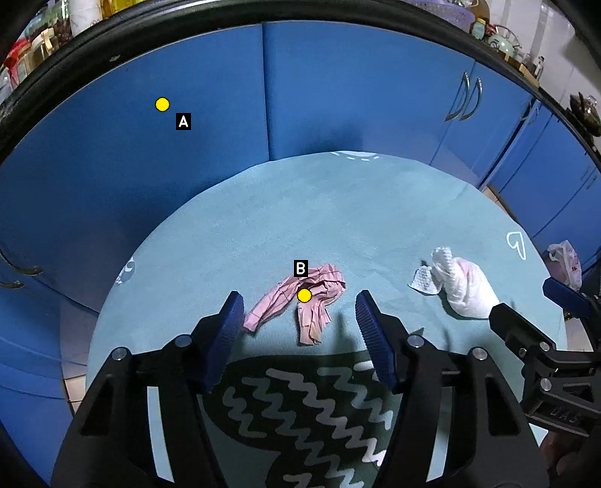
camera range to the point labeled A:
133 mm
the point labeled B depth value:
140 mm
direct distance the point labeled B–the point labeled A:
177 mm
